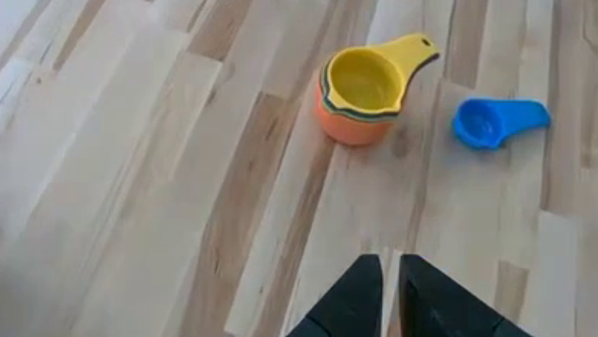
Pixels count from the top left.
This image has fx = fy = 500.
In camera coordinates, the spot at (505, 60) has a depth of 0.574 m.
The segment joining the spot at (54, 3) and the spot at (83, 62) has a length of 0.076 m.
As for the spot at (173, 245) and the spot at (503, 106), the farther away is the spot at (503, 106).
As far as I can tell, the spot at (83, 62) is 0.496 m from the camera.
